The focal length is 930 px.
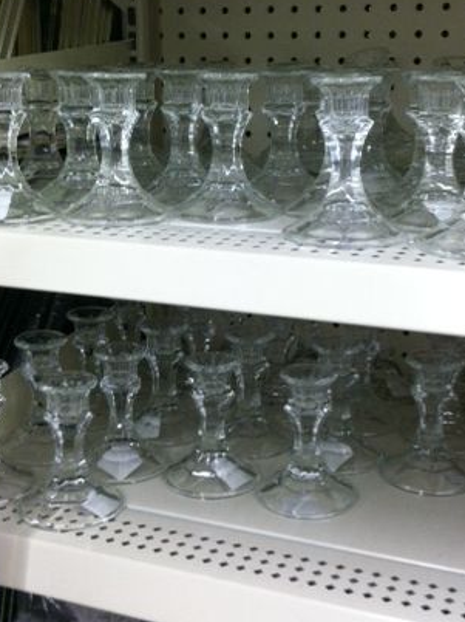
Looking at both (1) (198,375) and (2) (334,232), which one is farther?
(1) (198,375)

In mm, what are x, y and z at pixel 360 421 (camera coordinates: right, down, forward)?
(164, 140, 1200)

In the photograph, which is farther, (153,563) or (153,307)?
(153,307)

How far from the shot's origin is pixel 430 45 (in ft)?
3.90

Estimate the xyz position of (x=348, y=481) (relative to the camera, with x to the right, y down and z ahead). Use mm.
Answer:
(132, 194, 1077)

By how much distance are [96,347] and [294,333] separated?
26 cm

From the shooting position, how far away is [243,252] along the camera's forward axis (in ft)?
2.68

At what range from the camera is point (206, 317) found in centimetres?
120

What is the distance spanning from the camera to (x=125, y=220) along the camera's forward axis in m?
0.94

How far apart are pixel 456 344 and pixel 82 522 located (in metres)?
0.47

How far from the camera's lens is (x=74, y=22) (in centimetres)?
127

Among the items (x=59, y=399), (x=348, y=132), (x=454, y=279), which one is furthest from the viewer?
(x=59, y=399)

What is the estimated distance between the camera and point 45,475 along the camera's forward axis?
1.10 metres

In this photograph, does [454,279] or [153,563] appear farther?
[153,563]

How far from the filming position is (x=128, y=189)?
982 millimetres

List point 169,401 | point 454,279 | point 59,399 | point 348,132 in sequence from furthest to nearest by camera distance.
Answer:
point 169,401
point 59,399
point 348,132
point 454,279

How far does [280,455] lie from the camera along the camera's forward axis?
115 centimetres

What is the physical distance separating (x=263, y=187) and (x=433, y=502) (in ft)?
1.30

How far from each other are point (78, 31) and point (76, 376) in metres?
0.51

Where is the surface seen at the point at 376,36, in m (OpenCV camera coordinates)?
(0.19, -0.36, 1.21)

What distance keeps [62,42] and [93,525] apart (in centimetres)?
64

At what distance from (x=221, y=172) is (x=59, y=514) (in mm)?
408

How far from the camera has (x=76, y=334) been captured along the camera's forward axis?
45.8 inches
